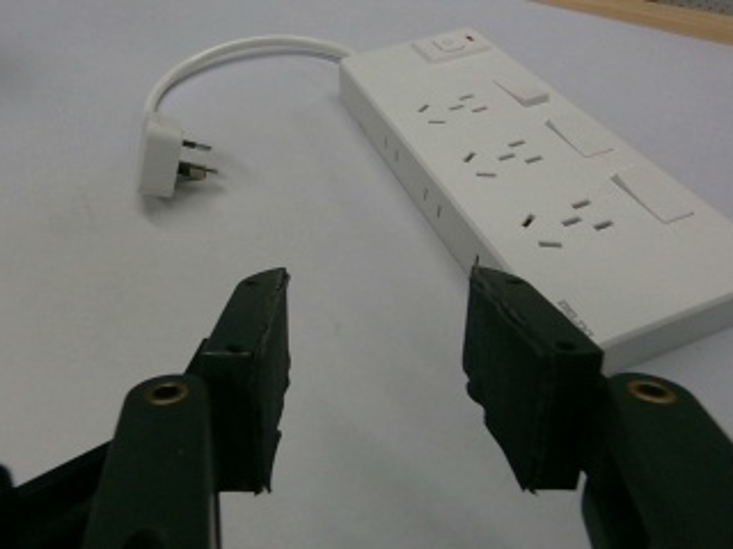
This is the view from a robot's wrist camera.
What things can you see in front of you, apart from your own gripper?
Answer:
A power strip with its cord and plug, on a pale surface
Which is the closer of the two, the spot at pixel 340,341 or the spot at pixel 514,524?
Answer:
the spot at pixel 514,524
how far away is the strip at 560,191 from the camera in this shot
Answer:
approximately 20.4 cm
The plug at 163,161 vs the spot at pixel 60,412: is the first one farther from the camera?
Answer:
yep
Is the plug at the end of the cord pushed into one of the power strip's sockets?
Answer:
No, the plug is lying loose on the surface, not plugged into the strip.
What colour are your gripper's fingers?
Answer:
Black or very dark green
